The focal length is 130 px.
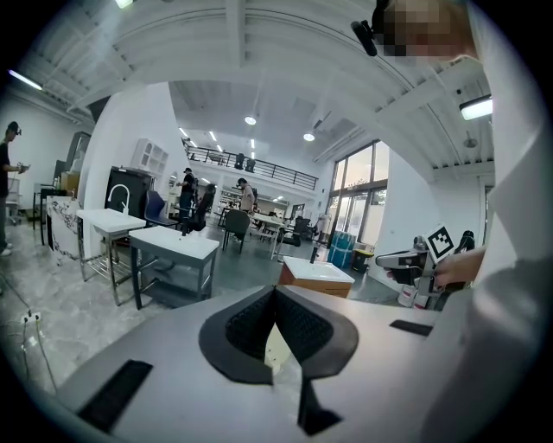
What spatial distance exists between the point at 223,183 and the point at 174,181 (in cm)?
281.1

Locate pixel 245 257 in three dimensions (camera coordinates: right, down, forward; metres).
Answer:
(-0.496, 0.627, 2.270)

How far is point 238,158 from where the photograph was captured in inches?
250.12

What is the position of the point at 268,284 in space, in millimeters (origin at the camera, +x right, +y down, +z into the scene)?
(-65, 782, 1560)

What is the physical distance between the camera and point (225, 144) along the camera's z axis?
6.11 m

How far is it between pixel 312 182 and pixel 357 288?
574.9 cm

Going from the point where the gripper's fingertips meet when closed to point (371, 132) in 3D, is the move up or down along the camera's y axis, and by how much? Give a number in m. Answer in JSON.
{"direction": "up", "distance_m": 1.318}

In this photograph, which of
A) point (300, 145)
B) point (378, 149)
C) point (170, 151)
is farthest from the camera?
point (300, 145)

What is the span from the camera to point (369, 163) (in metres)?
3.93

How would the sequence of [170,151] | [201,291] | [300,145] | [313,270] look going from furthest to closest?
[300,145] > [170,151] > [313,270] > [201,291]

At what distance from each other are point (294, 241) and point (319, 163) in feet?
19.15

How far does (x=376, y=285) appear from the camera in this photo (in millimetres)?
2221

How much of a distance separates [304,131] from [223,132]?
3923mm

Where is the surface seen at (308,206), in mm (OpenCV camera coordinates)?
(1781, -835, 6569)

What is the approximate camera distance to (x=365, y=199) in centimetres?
398.4

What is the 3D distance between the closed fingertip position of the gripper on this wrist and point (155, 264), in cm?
149.2

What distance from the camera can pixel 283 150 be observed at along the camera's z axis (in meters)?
6.49

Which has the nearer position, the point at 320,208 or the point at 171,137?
the point at 171,137

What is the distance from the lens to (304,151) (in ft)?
21.07

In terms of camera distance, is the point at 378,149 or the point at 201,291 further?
the point at 378,149

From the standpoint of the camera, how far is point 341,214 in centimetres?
507.5

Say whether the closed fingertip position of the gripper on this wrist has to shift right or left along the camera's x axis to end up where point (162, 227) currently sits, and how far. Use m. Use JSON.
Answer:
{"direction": "left", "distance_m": 1.152}

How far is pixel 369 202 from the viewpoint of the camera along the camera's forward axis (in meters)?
3.75

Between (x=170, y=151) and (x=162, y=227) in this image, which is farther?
(x=170, y=151)

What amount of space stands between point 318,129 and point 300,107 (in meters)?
1.26

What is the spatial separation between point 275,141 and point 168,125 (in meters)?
4.83

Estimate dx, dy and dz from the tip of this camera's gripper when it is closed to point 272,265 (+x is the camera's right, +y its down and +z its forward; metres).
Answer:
(-0.023, 0.694, 2.107)
